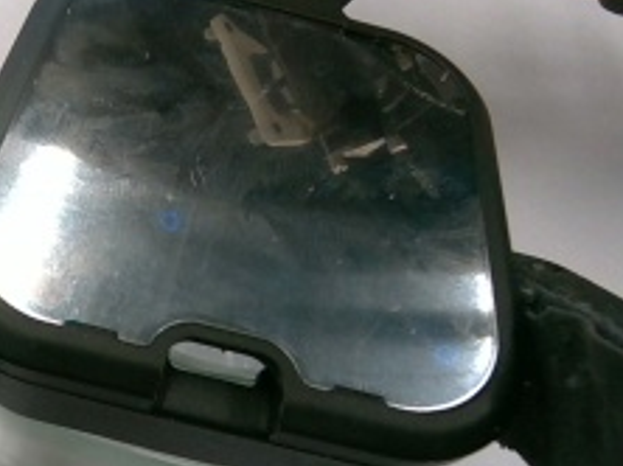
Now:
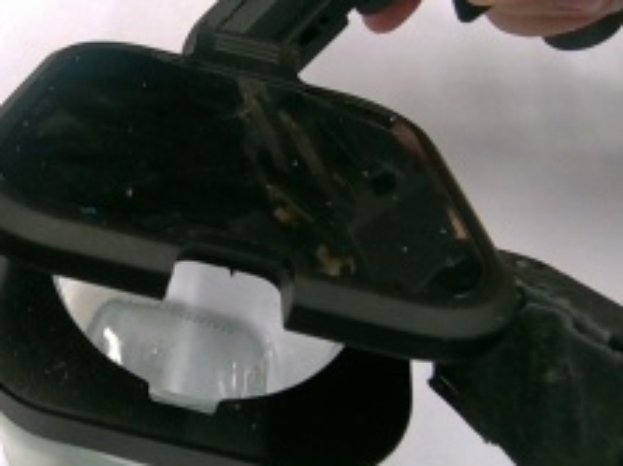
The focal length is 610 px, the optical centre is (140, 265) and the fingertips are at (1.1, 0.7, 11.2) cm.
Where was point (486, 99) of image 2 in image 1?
[528, 67]
